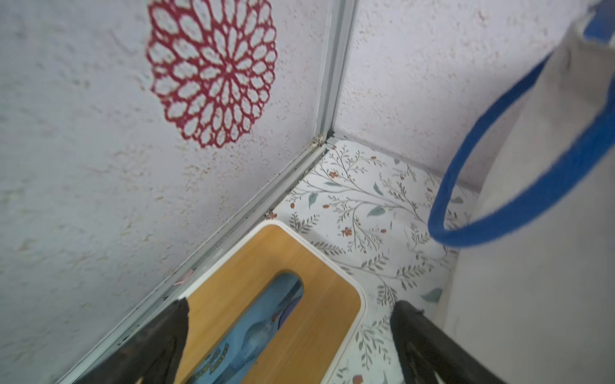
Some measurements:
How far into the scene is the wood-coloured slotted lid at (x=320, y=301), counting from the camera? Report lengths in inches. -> 7.1 in
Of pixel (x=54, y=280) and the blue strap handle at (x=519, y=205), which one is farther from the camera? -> pixel (x=54, y=280)
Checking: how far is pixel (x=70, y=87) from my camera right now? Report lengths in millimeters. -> 144 mm
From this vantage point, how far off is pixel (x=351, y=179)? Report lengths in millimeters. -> 353 mm
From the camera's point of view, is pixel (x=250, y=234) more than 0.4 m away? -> no
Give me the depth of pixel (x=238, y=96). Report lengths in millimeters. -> 262 mm
